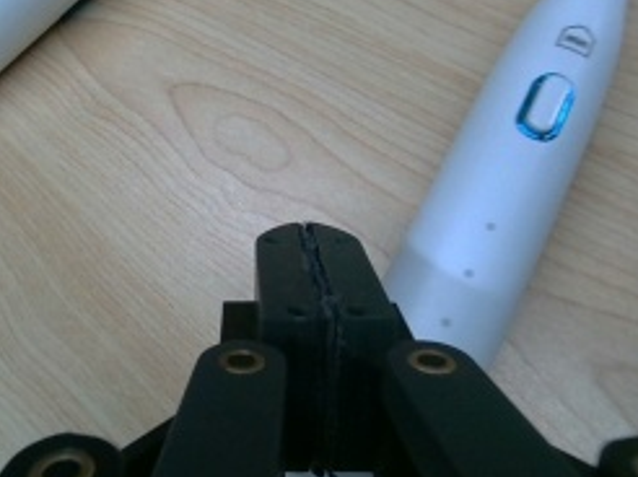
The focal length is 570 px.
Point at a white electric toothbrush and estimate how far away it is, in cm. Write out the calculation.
Pixel: (475, 239)
Endpoints: (476, 105), (583, 153)
Size in pixels = √((583 − 476)² + (153 − 105)²) = 117 px
Actual size ≈ 2.5 cm
Distance = focal length × actual size ÷ size in pixels = 570 × 2.5 ÷ 117 = 12.2 cm
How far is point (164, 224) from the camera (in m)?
0.146
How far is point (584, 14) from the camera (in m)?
0.131
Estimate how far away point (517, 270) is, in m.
0.115
